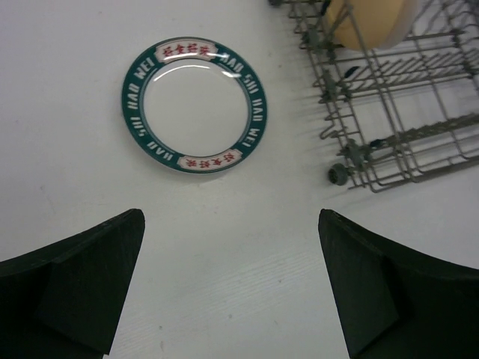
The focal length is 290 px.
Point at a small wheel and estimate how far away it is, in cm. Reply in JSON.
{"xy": [338, 173], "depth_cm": 44.5}
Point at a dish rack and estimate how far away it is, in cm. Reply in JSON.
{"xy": [439, 41], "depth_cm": 59.3}
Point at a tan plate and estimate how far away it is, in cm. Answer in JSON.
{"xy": [385, 20], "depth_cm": 37.0}
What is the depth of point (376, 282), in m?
0.087
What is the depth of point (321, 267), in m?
0.446
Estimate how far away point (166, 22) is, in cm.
45.0
